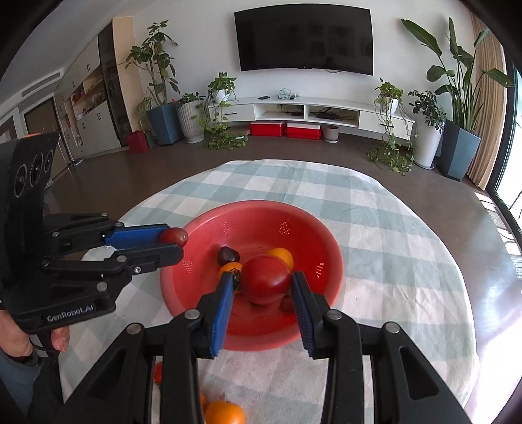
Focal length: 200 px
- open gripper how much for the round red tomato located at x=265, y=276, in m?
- around 0.029 meters
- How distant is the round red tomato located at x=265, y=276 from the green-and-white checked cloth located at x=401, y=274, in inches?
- around 9.0 inches
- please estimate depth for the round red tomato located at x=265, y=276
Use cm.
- around 11.0 centimeters
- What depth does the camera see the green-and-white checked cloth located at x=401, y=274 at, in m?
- around 0.225 meters
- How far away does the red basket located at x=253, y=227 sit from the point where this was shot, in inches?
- around 11.1 inches
